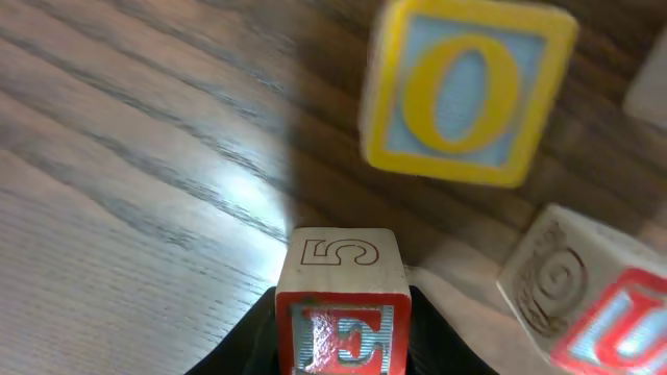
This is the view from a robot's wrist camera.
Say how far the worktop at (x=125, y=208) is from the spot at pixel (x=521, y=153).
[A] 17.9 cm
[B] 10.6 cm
B

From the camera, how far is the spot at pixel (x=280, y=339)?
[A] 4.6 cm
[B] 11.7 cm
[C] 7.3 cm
C

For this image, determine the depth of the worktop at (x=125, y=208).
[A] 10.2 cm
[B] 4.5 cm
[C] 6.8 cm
A

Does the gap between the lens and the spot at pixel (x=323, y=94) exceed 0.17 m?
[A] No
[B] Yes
A

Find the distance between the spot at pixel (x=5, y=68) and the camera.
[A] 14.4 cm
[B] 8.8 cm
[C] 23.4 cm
B

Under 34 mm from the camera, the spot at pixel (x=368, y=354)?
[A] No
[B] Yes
A

